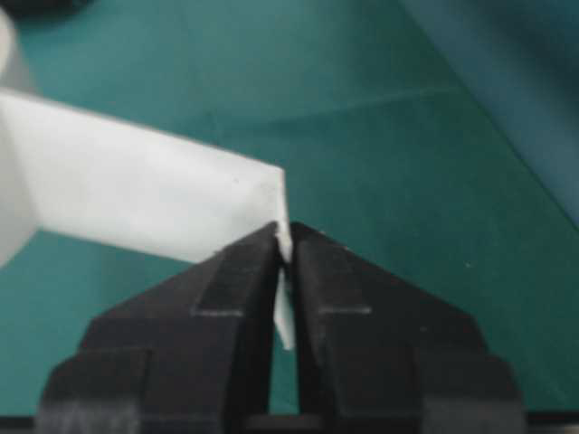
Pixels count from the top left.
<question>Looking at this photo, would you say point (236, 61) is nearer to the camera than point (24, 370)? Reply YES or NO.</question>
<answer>NO</answer>
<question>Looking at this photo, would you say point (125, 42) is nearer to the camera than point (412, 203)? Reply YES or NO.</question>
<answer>NO</answer>
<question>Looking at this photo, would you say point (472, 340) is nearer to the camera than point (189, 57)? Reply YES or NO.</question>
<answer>YES</answer>
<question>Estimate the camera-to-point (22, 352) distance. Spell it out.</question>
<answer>Fourteen inches</answer>
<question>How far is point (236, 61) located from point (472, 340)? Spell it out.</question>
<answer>Eighteen inches</answer>
